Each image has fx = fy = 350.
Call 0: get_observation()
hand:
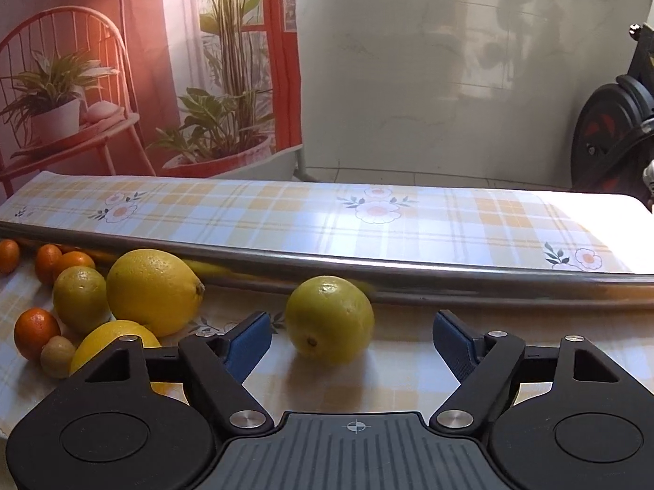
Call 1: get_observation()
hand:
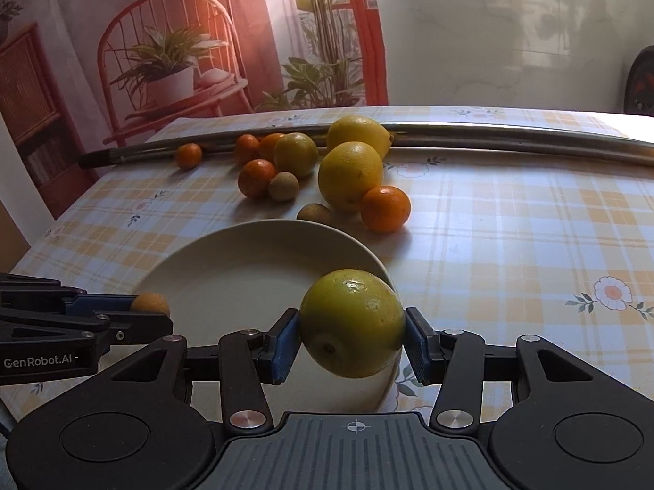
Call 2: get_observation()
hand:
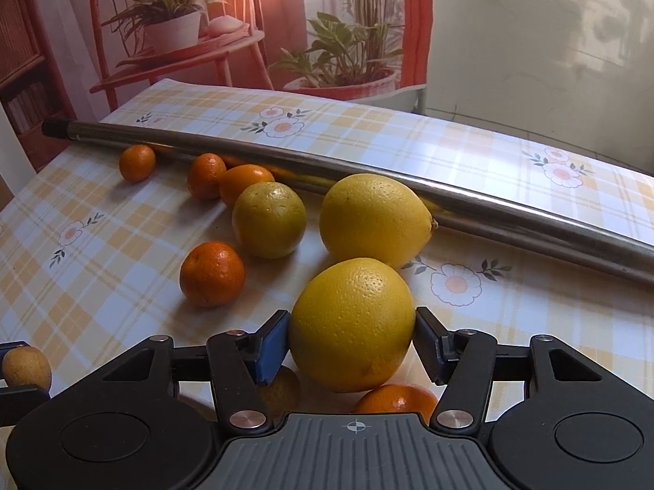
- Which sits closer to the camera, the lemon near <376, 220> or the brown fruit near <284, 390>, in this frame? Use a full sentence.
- Checking the lemon near <376, 220> against the brown fruit near <284, 390>, the one with less depth is the brown fruit.
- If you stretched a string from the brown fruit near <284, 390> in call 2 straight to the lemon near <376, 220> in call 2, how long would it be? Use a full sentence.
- Between the brown fruit near <284, 390> in call 2 and the lemon near <376, 220> in call 2, the distance is 9.4 centimeters.
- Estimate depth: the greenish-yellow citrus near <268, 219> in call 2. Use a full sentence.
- The distance from the camera to the greenish-yellow citrus near <268, 219> in call 2 is 19.8 centimeters.
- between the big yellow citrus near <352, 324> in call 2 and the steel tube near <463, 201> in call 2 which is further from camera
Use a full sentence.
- Between the big yellow citrus near <352, 324> in call 2 and the steel tube near <463, 201> in call 2, the object deeper in the scene is the steel tube.
